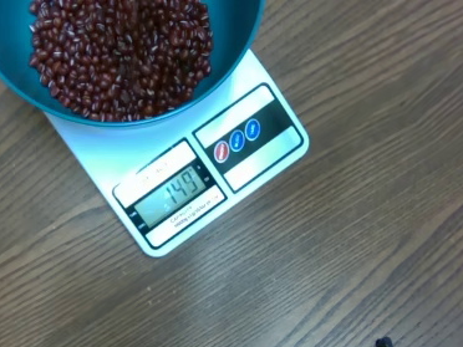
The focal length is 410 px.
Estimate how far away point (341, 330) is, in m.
0.318
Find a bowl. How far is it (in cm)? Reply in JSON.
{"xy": [1, 19], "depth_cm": 25.1}
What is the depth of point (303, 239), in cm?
32.0
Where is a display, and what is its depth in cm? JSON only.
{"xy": [176, 193], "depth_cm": 30.3}
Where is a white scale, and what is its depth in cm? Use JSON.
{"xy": [176, 168], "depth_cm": 30.0}
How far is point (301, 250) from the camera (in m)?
0.320
